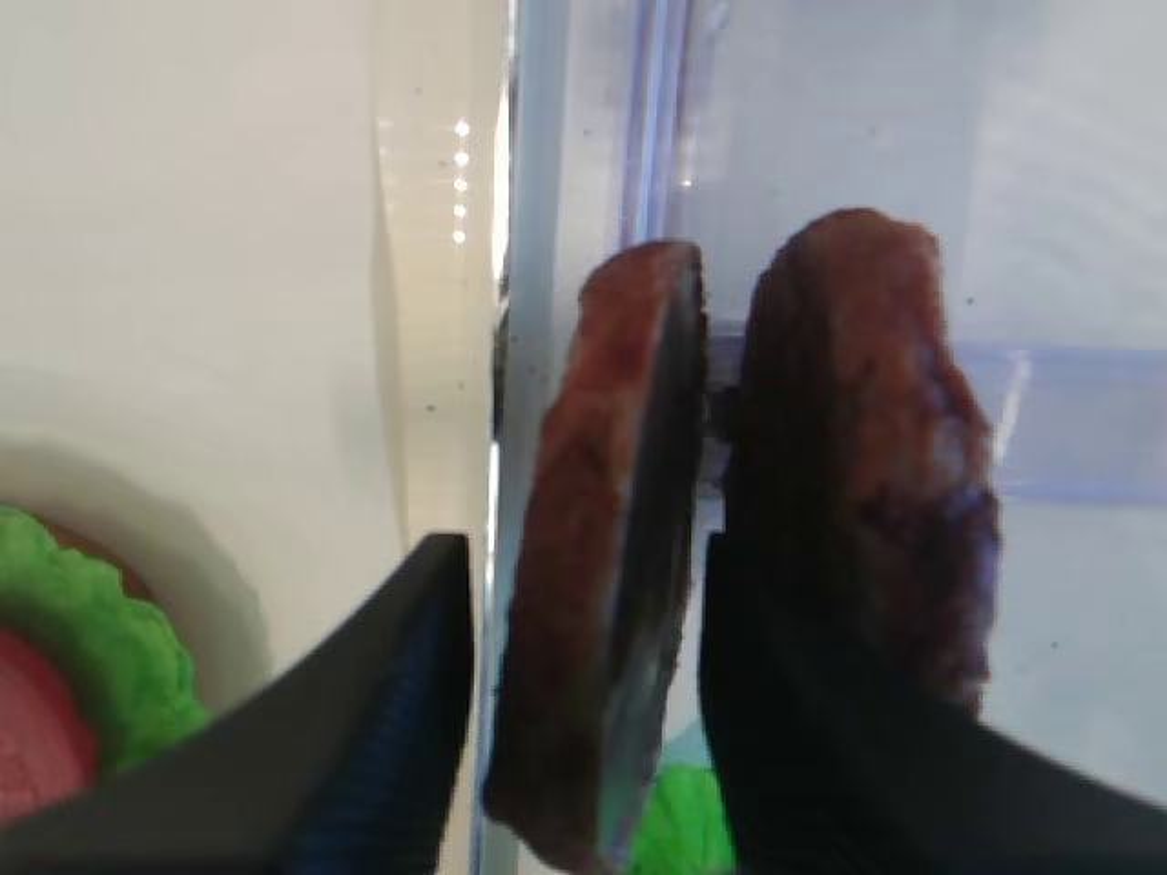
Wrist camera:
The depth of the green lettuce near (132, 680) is 17.9 cm.
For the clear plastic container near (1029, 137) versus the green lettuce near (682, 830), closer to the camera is the clear plastic container.
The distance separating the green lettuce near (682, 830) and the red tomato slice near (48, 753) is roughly 13.2 cm.
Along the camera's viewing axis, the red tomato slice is 17.2 cm out.
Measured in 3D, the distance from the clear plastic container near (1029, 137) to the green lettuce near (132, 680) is 20.5 cm.
